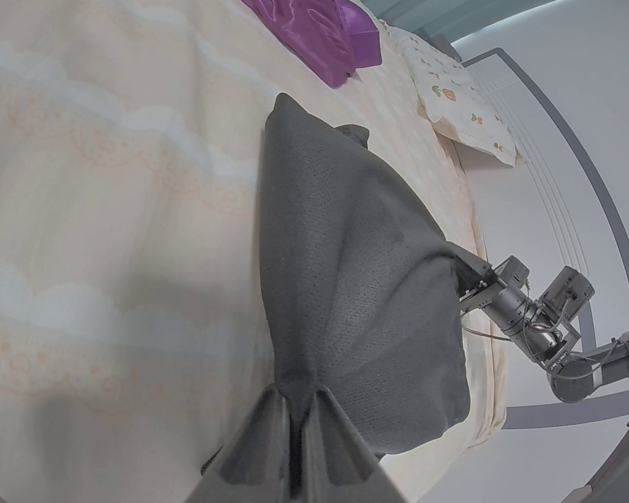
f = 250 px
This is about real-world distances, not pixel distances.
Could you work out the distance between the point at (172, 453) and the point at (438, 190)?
Somewhere around 50.9 centimetres.
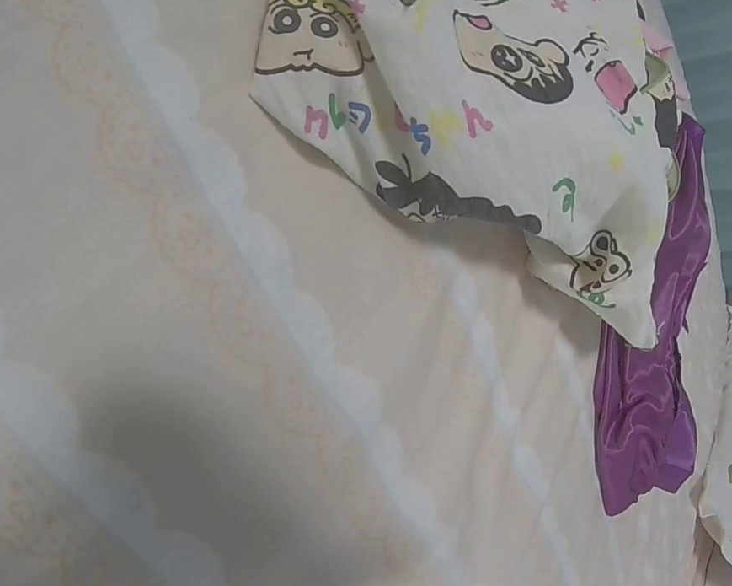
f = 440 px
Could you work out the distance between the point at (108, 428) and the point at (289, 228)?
Somewhere around 8.0 centimetres.
